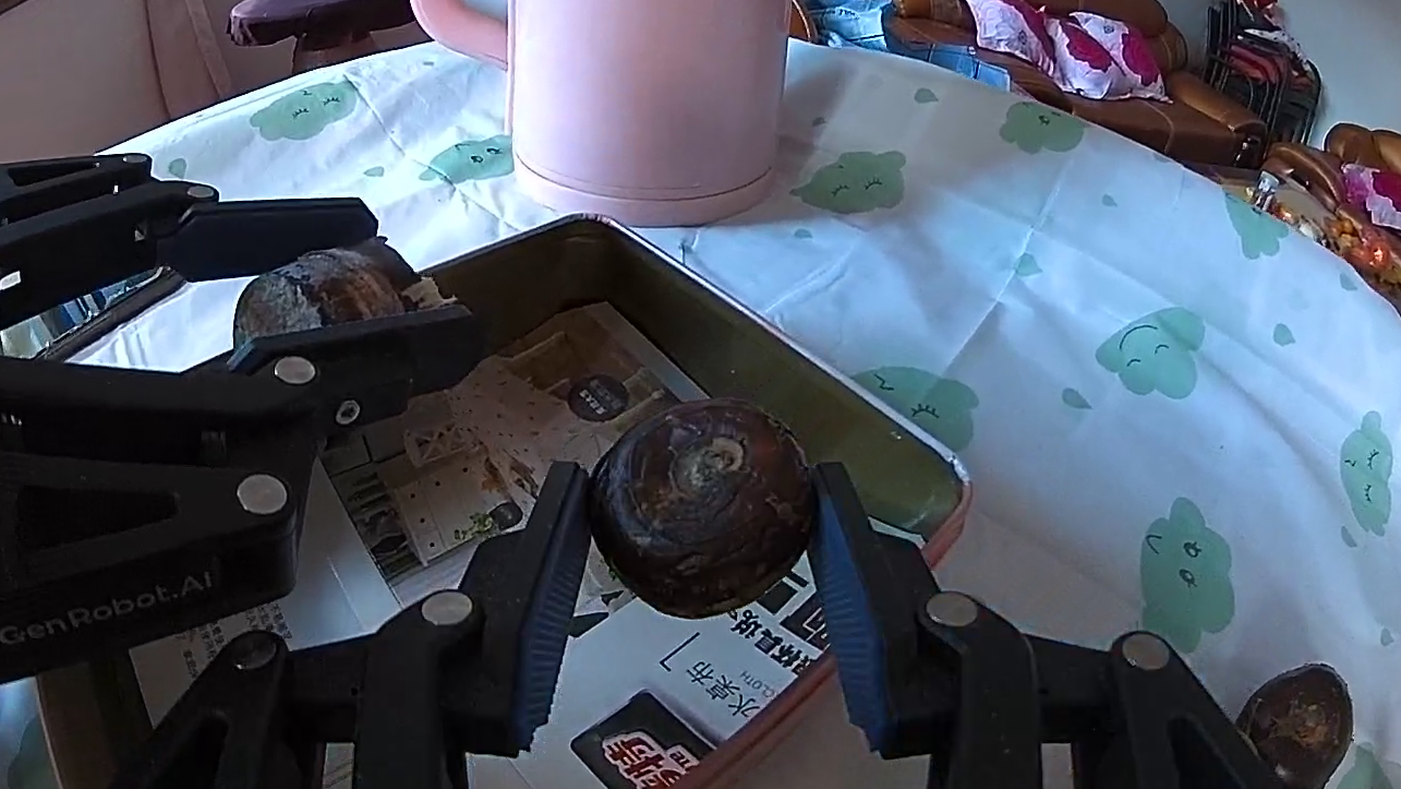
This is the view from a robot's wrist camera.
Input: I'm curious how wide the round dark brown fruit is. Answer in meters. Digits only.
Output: 0.037
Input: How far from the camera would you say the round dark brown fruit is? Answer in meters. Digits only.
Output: 0.102
